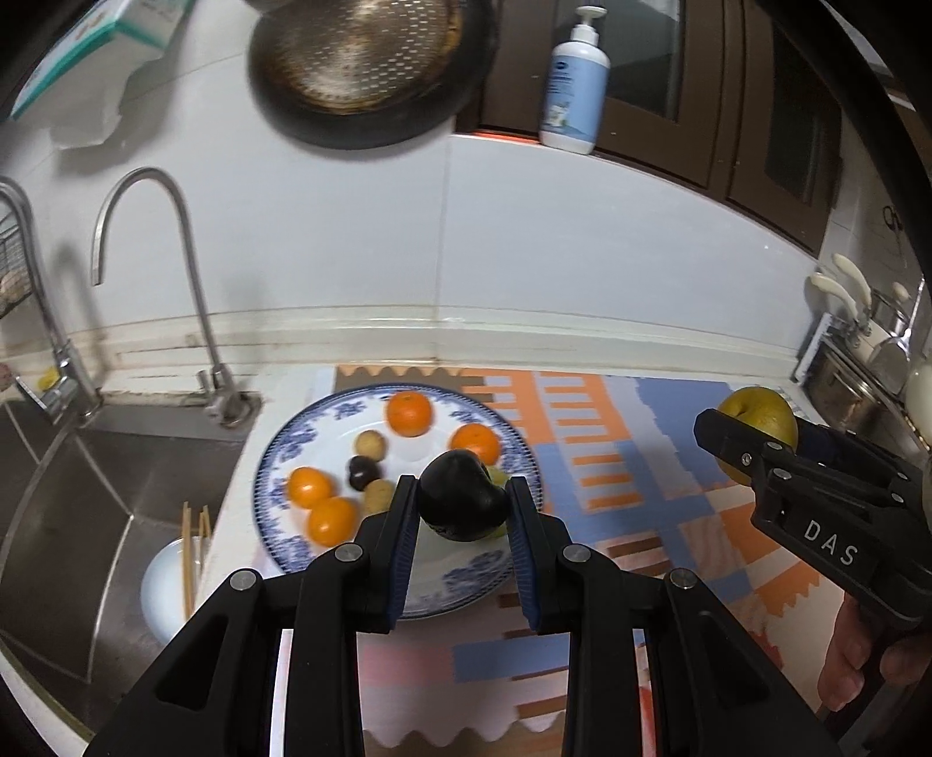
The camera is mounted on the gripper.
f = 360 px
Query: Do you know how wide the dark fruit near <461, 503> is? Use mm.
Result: Around 25 mm across.
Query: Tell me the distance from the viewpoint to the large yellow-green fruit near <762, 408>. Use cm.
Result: Close to 11.9 cm.
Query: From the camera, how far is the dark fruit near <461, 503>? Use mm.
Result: 104 mm, roughly.
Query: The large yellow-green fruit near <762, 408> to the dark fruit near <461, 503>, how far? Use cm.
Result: Around 13.9 cm, point to point.
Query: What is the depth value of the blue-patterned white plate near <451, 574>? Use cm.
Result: Approximately 20.2 cm.
